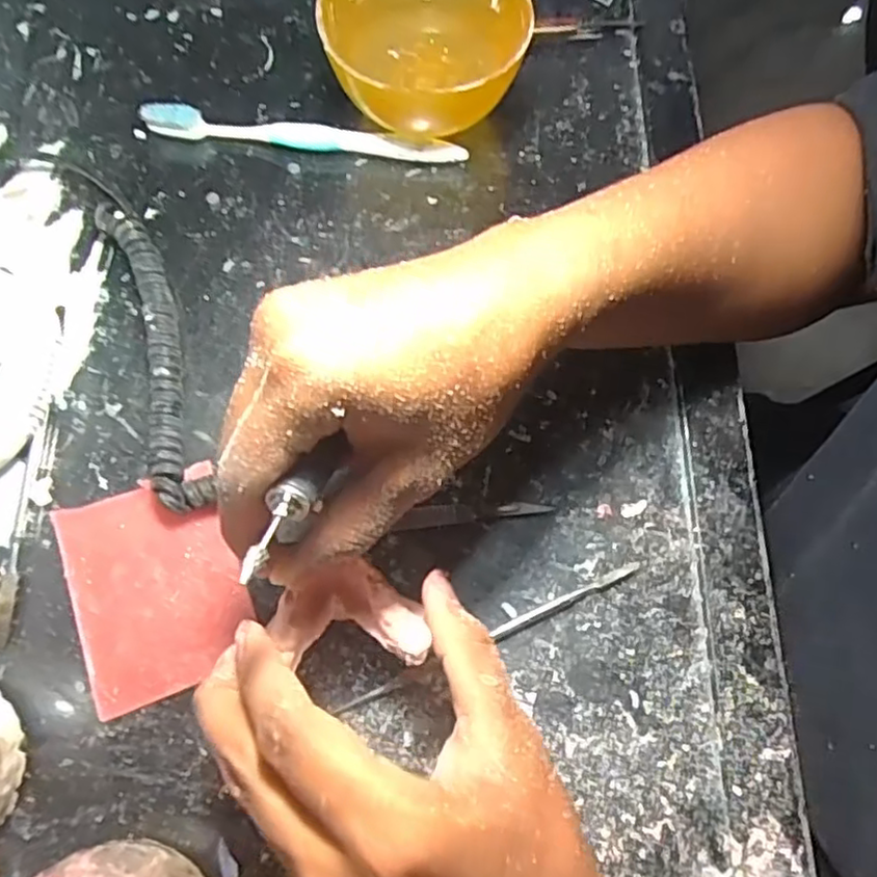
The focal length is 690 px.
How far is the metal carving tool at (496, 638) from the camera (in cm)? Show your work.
Edge pixels: (332, 715), (641, 565)
Physical span across the view ≈ 15.8 cm
Span in pixels = √((641 − 332)² + (715 − 565)²) = 343 px
Distance from the camera = focal length × physical span ÷ span in pixels = 690 × 15.8 ÷ 343 = 31.8 cm
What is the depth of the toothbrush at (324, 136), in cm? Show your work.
Edge pixels: (138, 113), (465, 160)
Physical span across the view ≈ 19.4 cm
Span in pixels = √((465 − 138)² + (160 − 113)²) = 330 px
Distance from the camera = focal length × physical span ÷ span in pixels = 690 × 19.4 ÷ 330 = 40.6 cm
